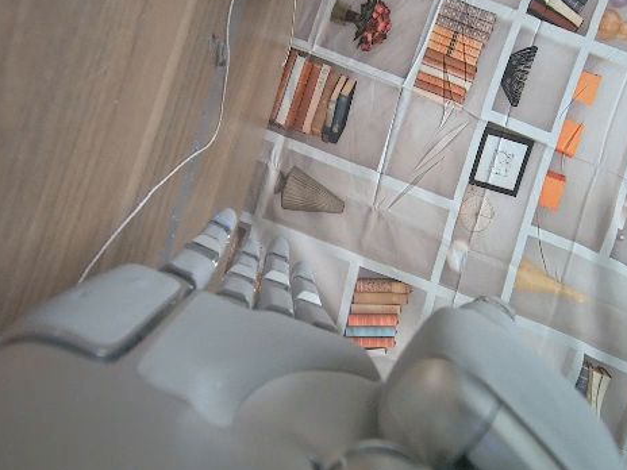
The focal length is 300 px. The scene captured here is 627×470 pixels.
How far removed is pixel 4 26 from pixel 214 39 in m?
0.181

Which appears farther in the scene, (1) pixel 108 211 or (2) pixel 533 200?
(2) pixel 533 200

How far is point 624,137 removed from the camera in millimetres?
608

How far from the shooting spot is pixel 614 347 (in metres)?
0.599

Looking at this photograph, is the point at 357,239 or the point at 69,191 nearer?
the point at 69,191

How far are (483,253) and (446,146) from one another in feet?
0.658

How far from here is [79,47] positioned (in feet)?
0.430

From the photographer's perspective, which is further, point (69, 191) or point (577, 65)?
point (577, 65)

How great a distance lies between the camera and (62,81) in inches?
4.99

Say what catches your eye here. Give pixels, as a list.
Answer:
- string (173,172)

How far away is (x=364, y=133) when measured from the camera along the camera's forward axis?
22.87 inches

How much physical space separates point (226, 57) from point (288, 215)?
11.93 inches

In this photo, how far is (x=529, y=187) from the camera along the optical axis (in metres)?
0.596

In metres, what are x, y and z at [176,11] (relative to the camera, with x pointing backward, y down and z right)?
(-0.195, -0.134, -0.090)

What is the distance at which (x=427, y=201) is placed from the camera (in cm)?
58.5

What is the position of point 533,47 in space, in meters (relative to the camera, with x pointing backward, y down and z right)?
(-0.603, -0.329, 0.417)

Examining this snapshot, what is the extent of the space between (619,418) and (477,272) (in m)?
0.379

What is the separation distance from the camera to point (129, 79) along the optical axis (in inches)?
6.57
